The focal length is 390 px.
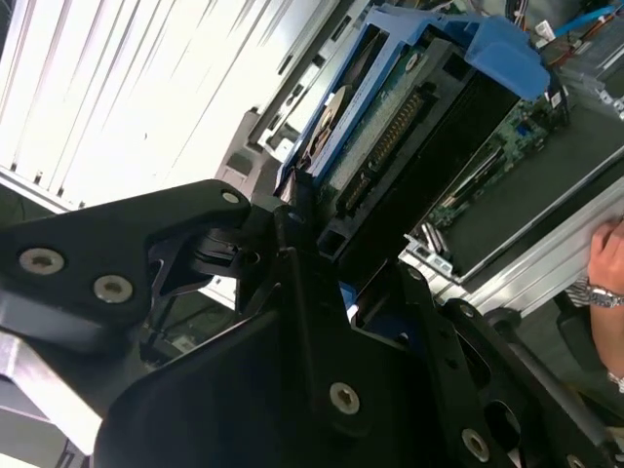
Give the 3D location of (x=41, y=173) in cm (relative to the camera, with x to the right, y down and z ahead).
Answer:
(-46.0, -9.9, 65.3)

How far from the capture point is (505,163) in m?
0.587

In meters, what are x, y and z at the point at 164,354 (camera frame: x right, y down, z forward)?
(-0.738, 0.623, 1.939)

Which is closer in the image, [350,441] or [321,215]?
[350,441]

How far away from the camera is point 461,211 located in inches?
24.92

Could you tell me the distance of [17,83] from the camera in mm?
573

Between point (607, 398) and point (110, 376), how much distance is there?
2.870 metres

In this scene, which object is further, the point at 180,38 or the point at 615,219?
the point at 615,219

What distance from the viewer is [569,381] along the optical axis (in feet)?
6.944

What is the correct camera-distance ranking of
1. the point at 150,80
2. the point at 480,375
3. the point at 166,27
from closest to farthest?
1. the point at 480,375
2. the point at 166,27
3. the point at 150,80

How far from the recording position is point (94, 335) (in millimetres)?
65

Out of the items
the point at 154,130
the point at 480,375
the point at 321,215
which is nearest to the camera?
the point at 480,375

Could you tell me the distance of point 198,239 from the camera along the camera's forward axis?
10.6 cm

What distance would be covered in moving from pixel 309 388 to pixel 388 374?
0.026 metres

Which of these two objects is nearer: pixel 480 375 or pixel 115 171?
pixel 480 375

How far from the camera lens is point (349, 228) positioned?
12.9 cm

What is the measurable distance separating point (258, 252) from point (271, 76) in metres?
0.496

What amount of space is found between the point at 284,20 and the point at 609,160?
1.413ft

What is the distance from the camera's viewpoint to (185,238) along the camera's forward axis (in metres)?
0.100

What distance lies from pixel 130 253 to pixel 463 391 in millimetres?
77

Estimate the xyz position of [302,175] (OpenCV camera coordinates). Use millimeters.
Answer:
(-3, -23, 161)

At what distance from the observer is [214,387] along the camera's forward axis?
0.216 feet
